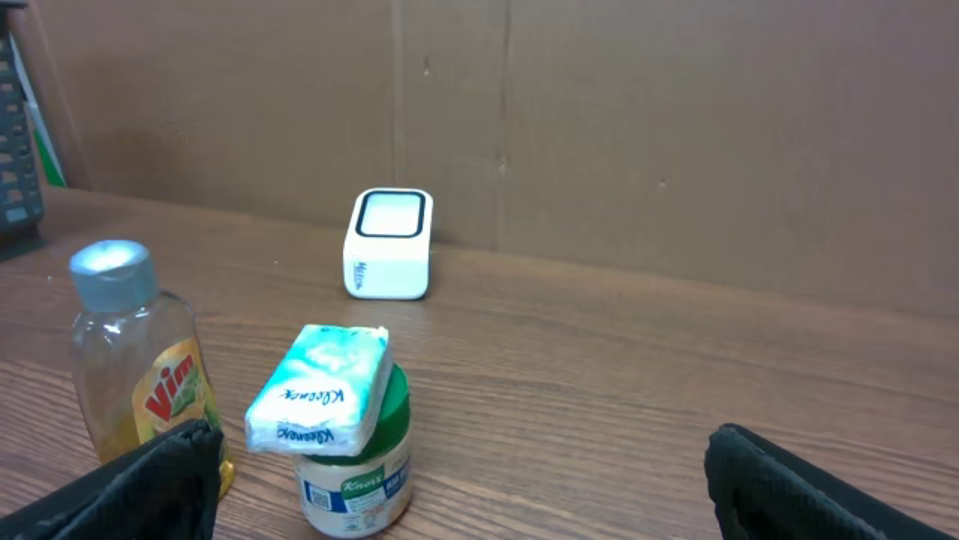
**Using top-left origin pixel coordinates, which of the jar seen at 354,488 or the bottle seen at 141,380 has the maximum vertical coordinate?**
The jar.

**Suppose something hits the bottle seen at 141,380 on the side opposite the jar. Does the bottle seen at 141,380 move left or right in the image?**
Right.

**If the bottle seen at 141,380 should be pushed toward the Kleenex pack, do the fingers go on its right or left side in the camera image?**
Left.

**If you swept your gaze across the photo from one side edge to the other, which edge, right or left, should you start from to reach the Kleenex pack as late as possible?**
Right.

